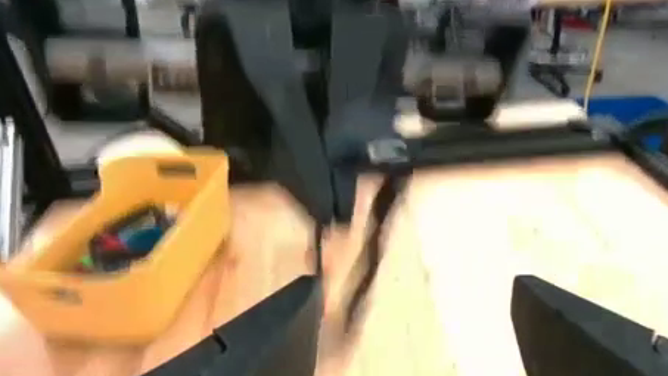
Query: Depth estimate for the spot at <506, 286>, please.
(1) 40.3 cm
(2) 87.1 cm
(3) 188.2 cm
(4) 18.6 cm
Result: (1)
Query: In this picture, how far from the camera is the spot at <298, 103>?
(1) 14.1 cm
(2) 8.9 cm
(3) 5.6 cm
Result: (1)
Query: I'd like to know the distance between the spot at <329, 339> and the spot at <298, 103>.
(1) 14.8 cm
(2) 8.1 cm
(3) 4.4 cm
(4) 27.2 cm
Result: (4)
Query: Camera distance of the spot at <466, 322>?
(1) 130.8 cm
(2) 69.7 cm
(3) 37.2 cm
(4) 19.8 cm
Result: (3)
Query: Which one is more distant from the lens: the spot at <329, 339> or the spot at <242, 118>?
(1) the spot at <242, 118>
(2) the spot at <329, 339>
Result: (2)
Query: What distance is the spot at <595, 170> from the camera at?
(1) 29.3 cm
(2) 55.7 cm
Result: (2)
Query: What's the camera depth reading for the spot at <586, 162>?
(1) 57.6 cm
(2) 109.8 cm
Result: (1)
